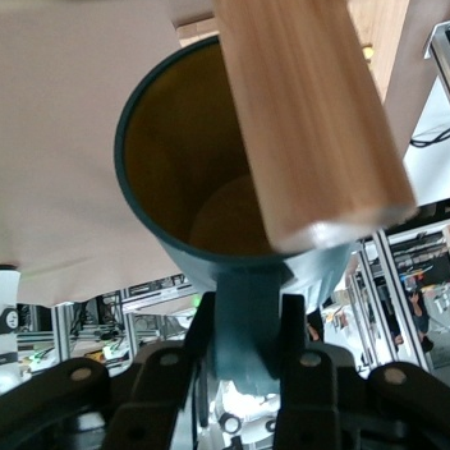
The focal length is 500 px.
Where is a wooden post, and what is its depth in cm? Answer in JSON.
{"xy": [331, 182], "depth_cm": 7.3}
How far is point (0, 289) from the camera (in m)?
1.102
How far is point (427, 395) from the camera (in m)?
0.103
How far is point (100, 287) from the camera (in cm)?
161.6
